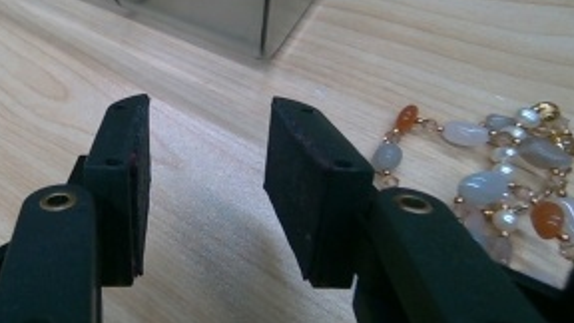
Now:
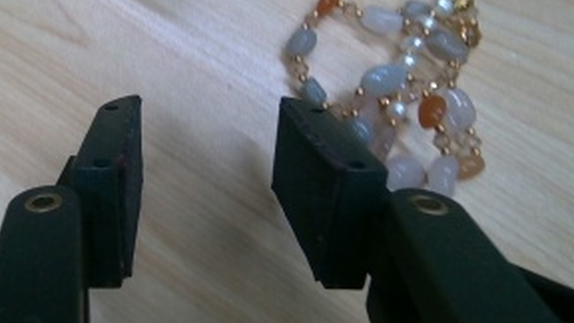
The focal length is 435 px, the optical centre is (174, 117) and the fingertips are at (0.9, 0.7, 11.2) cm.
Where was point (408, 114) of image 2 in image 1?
[520, 225]
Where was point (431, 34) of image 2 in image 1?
[523, 143]
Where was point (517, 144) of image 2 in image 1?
out of view
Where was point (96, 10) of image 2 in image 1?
[188, 139]
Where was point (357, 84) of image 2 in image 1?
[455, 195]
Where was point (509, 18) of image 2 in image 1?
out of view
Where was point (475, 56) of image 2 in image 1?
out of view
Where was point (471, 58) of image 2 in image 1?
out of view
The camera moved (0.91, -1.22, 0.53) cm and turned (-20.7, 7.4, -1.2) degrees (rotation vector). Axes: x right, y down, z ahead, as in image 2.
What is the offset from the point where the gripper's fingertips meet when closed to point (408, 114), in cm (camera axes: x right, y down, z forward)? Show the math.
Same point in image 1: (520, 225)
Lens distortion: small
Without the rotation = (520, 225) rotated by (20.7, -7.4, 1.2) degrees = (429, 69)
Disparity in y = 69 - 114 = -45 px
Pixels from centre = 69 - 117 = -48 px
Depth = (focal length * move down - pixels from centre * move ahead) / disparity = (435 * (-1.22) - (-48) * 0.53) / (-45) = (-530.7 - (-25.44)) / (-45) = -505.26 / (-45) = 11.2 cm
Right of the camera = (x - centre x) * depth / focal length = (408 - 174) * 11.2 / 435 = 6.0 cm
Down from the camera = (y - centre y) * depth / focal length = (114 - 117) * 11.2 / 435 = -0.1 cm
From the fingertips = (right, down, depth) - fingertips = (6.0, -0.1, 11.2) - (0.9, 0.7, 11.2) = (5.1, -0.8, 0.0) cm
Between the fingers? no
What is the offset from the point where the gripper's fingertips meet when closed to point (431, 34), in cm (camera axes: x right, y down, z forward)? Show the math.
Same point in image 1: (523, 143)
Lens distortion: small
Without the rotation = (523, 143) rotated by (20.7, -7.4, 1.2) degrees = (451, -7)
Disparity in y = -7 - 34 = -41 px
Pixels from centre = -7 - 117 = -124 px
Depth = (focal length * move down - pixels from centre * move ahead) / disparity = (435 * (-1.22) - (-124) * 0.53) / (-41) = (-530.7 - (-65.72)) / (-41) = -464.98 / (-41) = 11.3 cm
Right of the camera = (x - centre x) * depth / focal length = (431 - 174) * 11.3 / 435 = 6.7 cm
Down from the camera = (y - centre y) * depth / focal length = (34 - 117) * 11.3 / 435 = -2.2 cm
From the fingertips = (right, down, depth) - fingertips = (6.7, -2.2, 11.3) - (0.9, 0.7, 11.2) = (5.8, -2.9, 0.1) cm
Between the fingers? no
